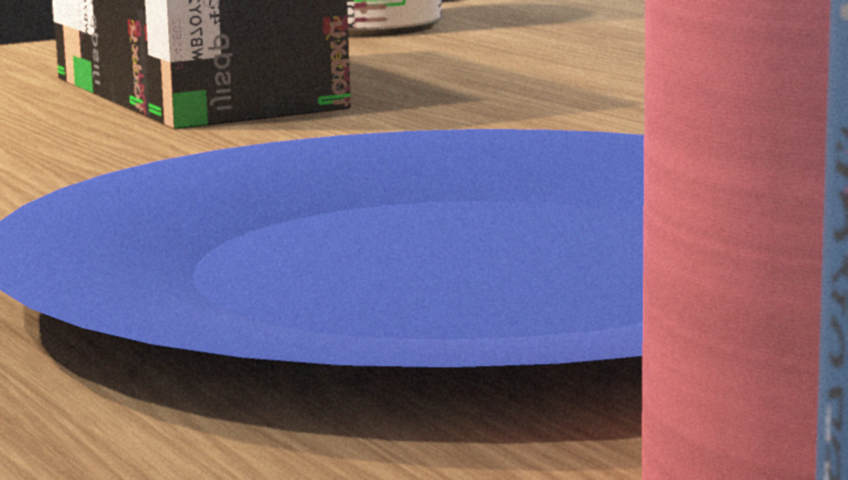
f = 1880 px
In this image, the depth of the plate seen at (353,249) is roughly 45.6 centimeters.
In camera coordinates, the spot at pixel (25,120) has a depth of 65.7 centimeters.
Between the spot at pixel (682,300) and the spot at pixel (103,250), the one that comes first in depth is the spot at pixel (682,300).
The z-distance from the camera to the spot at pixel (674,185) is 27.8 centimeters.
In the real scene, the spot at pixel (103,250) and the plate seen at (353,249) are separated by 6.1 centimeters, point to point.
Measured from the camera, the spot at pixel (710,262) sits behind the spot at pixel (838,336) by 10.5 centimeters.
